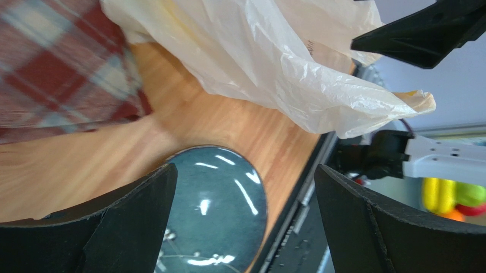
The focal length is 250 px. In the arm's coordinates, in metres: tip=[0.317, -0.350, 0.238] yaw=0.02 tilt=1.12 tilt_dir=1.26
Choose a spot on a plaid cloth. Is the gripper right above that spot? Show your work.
Plaid cloth: at (71, 82)
Where the gripper would land: (155, 171)
Error right in the picture ~ -0.102 m
Error up in the picture ~ 0.093 m
Picture right, in the arm's axes = (cos(yaw), sin(yaw)) = (cos(0.02), sin(0.02)) = (1.000, 0.020)
Picture up, in the arm's axes = (-sin(yaw), cos(yaw)) = (-0.020, 1.000)
Move = error right * picture right + error up * picture up = -0.102 * (1.000, 0.020) + 0.093 * (-0.020, 1.000) = (-0.104, 0.091) m
Target = tip + move = (0.317, -0.350) + (-0.104, 0.091) = (0.213, -0.259) m
Length of the move = sqrt((-0.104)**2 + 0.091**2) = 0.138 m
Lined up (within 0.02 m)? 0.138 >= 0.02, so no
